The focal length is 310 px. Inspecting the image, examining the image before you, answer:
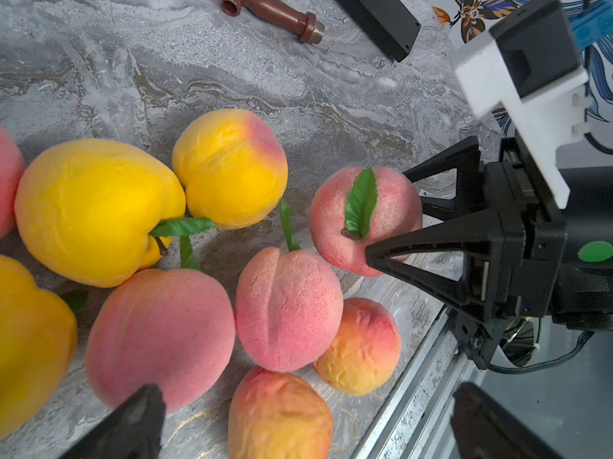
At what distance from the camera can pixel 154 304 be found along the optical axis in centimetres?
16.3

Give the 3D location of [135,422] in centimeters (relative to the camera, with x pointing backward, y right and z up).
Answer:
(-8.0, -4.4, -4.6)

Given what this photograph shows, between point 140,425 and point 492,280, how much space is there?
17.8 centimetres

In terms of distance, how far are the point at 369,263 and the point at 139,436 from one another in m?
0.164

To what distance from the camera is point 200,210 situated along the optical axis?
0.679 feet

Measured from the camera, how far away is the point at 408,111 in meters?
0.402

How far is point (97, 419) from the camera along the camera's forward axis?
0.630 ft

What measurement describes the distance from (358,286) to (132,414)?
0.245m

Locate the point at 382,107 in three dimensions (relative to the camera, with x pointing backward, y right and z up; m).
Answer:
(-0.378, 0.095, 0.142)

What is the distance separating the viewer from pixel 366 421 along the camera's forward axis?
0.279m

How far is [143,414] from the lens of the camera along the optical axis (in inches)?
3.32

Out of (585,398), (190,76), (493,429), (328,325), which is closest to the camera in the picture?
(493,429)

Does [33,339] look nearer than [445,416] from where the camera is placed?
Yes

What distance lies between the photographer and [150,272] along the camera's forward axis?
185 millimetres

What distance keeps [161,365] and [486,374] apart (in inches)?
14.33

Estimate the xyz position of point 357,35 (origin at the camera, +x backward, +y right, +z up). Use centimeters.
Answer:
(-38.4, 6.4, 22.8)

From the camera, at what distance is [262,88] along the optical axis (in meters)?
0.299

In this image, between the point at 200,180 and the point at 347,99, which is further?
the point at 347,99

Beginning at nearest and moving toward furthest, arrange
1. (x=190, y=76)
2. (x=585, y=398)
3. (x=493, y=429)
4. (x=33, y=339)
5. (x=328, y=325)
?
(x=493, y=429) < (x=33, y=339) < (x=328, y=325) < (x=190, y=76) < (x=585, y=398)

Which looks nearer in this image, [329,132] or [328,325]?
[328,325]

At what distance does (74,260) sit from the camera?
15.4 cm

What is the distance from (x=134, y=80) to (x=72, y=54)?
0.041 m

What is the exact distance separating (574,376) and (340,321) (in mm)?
474
